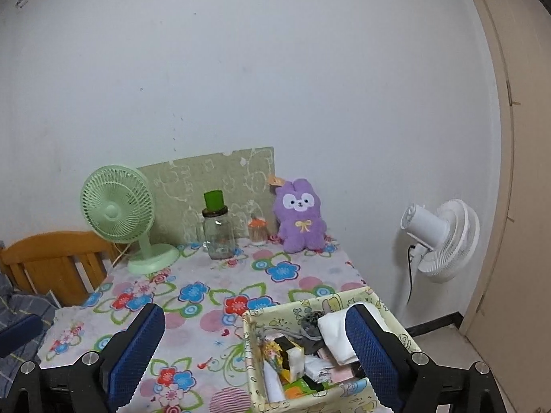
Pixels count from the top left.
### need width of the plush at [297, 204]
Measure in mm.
Roughly 121 mm.

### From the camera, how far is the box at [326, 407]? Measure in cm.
Roughly 20.6 cm.

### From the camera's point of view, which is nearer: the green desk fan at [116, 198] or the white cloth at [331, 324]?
The white cloth.

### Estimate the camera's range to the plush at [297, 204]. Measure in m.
Roughly 0.685 m.

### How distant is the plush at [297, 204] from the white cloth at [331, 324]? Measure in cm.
Roughly 45.3 cm.

